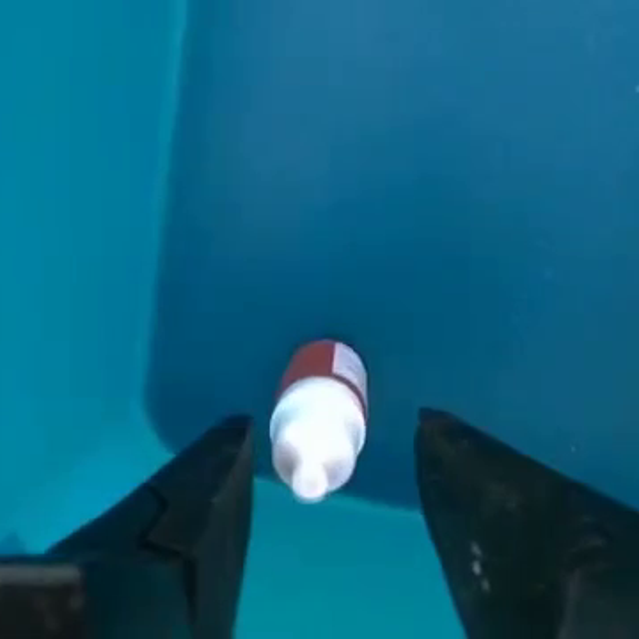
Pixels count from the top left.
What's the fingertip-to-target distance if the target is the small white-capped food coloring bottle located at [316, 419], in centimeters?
1.5 cm
